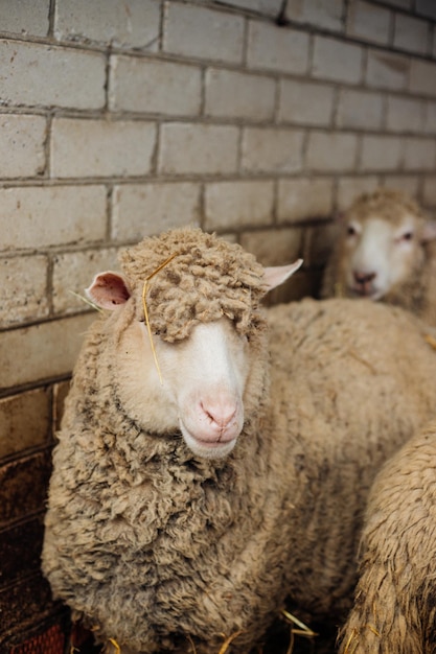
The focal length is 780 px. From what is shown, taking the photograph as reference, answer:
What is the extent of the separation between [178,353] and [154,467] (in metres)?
0.41

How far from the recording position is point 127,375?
243cm

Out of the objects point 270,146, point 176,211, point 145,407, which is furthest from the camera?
point 270,146

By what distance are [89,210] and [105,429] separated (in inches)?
48.0

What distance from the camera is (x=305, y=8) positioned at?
4562 millimetres

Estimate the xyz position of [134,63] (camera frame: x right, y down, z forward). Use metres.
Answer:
(-0.37, -1.18, 3.49)

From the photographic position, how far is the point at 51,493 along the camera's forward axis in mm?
2637

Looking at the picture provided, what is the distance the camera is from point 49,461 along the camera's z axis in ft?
11.0

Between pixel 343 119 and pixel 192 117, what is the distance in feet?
5.52

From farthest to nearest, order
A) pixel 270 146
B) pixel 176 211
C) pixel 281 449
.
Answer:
pixel 270 146 > pixel 176 211 > pixel 281 449

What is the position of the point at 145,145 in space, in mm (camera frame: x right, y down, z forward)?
(-336, -845, 3648)

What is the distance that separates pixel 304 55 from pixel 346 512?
2835mm

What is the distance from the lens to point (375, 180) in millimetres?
5805

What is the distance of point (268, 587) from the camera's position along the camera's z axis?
109 inches

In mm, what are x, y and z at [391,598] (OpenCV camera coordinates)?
(546, 854, 2465)

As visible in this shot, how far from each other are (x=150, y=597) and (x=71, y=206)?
5.29 ft

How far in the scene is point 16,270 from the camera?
3.08 meters

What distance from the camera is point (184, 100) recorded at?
12.6 feet

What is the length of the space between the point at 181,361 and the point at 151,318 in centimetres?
17

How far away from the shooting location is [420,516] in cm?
248

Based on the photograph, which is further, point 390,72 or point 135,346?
point 390,72

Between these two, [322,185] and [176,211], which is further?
[322,185]

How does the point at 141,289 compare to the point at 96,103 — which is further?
the point at 96,103
